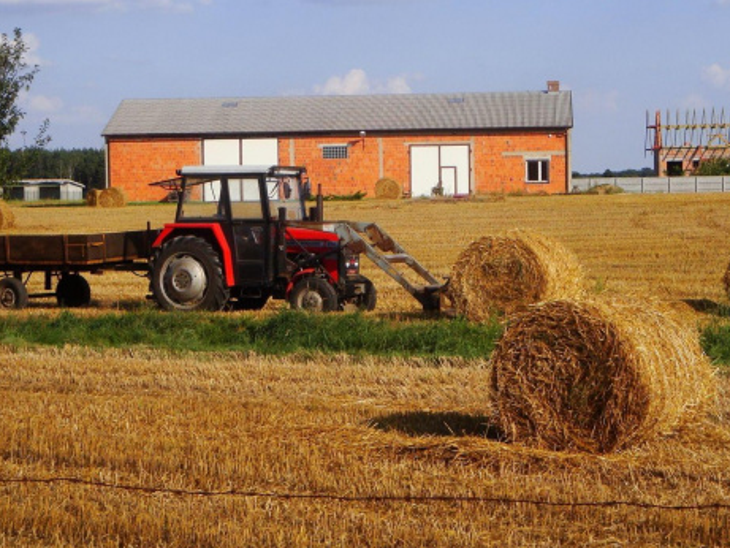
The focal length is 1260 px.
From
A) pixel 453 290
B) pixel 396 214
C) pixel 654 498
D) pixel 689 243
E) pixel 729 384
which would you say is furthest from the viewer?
pixel 396 214

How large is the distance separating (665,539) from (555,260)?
846cm

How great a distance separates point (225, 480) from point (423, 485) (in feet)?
3.87

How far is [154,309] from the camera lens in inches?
624

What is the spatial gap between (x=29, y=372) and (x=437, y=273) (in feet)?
37.2

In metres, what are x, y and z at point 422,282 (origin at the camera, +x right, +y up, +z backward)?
(0.94, -0.14, -20.78)

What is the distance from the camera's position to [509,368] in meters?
8.23

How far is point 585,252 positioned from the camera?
2488cm

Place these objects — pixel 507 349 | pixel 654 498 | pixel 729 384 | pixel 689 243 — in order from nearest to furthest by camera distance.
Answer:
pixel 654 498
pixel 507 349
pixel 729 384
pixel 689 243

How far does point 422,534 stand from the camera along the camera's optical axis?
6.12 metres

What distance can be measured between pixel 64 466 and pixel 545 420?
3.06 metres

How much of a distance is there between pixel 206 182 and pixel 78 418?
6.65 meters

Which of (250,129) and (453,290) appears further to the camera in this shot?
(250,129)

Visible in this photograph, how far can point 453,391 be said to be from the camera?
10.4 m

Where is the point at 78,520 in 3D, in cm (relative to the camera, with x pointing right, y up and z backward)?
(-148, -127, -649)

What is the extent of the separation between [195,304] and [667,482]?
915 centimetres

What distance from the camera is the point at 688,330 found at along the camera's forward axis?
851cm

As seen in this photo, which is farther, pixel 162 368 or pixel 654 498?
pixel 162 368

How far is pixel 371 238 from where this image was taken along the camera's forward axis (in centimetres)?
1602

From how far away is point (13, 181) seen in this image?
15180 millimetres

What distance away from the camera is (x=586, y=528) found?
6181mm

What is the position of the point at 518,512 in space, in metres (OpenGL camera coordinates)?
(0.79, -1.23, -6.50)

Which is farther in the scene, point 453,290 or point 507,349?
point 453,290
